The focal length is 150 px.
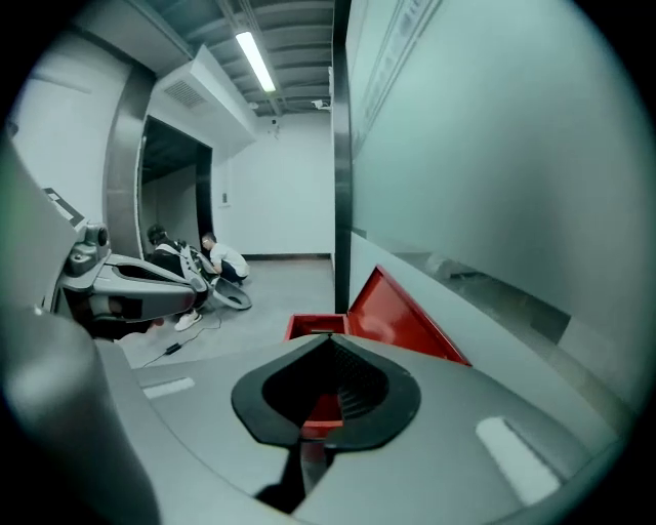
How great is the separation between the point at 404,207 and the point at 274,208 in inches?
132.65

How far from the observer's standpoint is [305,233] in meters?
3.43

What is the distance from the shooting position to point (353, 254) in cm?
104.5

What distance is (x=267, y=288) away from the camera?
205.6 cm

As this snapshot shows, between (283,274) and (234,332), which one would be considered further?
(283,274)

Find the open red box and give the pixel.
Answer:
(395, 313)

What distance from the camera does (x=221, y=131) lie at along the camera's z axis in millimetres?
2302

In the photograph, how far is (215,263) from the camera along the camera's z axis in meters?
1.73

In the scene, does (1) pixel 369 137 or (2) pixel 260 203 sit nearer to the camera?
(1) pixel 369 137

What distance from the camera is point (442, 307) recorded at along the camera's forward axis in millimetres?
212

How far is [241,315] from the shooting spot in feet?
4.56

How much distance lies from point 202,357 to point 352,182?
1.65 meters

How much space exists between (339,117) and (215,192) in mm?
3526

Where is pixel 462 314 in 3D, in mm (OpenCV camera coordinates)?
(184, 76, 168)

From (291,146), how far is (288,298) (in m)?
3.22

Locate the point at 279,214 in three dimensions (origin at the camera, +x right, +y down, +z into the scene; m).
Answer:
(-1.139, -1.003, 3.268)

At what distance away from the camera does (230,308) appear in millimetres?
1477

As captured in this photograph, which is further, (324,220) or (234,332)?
(324,220)

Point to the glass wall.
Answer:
[493,155]
